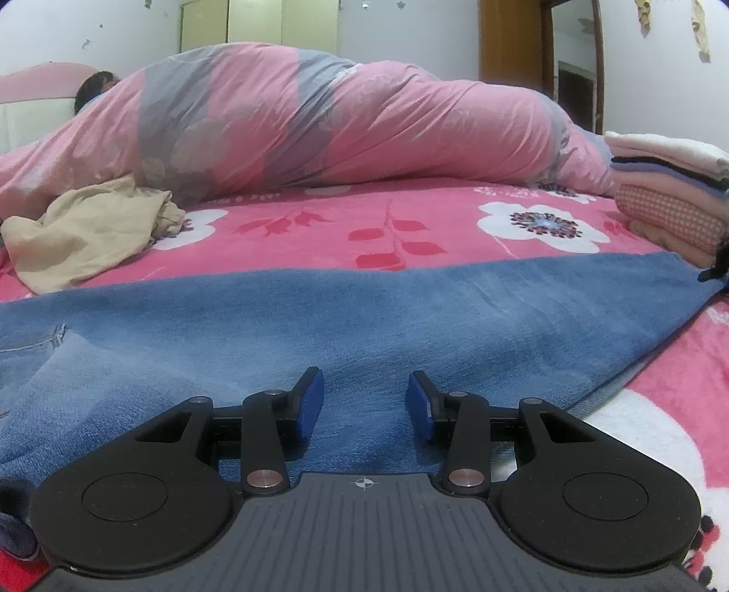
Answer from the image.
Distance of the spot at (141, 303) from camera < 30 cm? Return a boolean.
true
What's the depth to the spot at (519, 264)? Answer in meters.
0.26 m
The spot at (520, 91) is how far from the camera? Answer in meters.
0.67 m
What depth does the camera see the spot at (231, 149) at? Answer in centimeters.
51 cm
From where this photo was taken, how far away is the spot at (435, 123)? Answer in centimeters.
58 cm
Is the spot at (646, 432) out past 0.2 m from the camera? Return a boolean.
false
